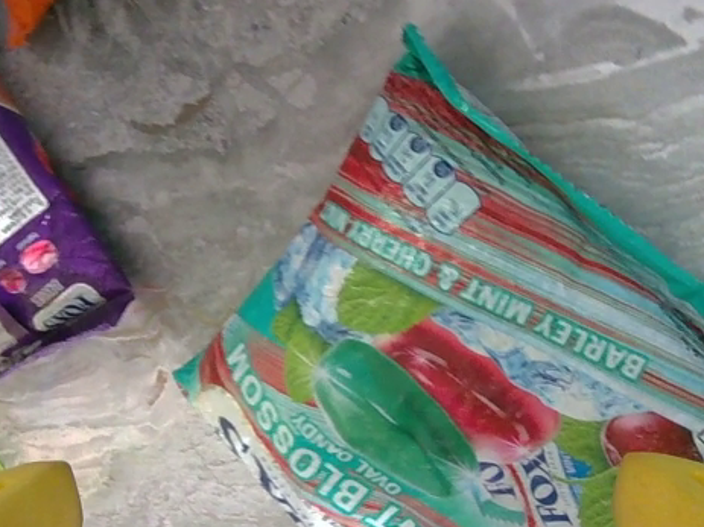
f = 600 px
Between the surface at (469, 192) and the surface at (295, 201), the one more in the foreground is the surface at (469, 192).
The distance from the camera to the teal packet at (461, 383) is 14.1 centimetres.
In the comparison between the surface at (151, 309) and the surface at (329, 172), the closer to the camera is the surface at (329, 172).
Looking through the camera, the surface at (636, 41) is about 13.5 centimetres away.
Relative to the camera, the surface at (663, 284) sits at a depth of 12.8 centimetres.
The camera sees the surface at (573, 375) at a depth of 13.0 centimetres.
